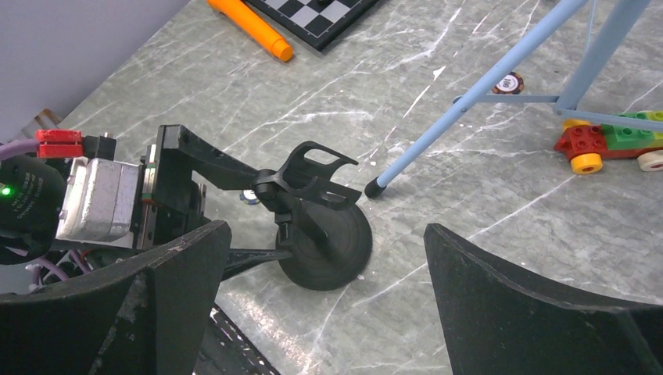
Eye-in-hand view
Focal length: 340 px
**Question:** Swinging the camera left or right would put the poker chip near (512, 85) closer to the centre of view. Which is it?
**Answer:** right

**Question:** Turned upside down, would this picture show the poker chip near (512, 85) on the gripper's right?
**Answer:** no

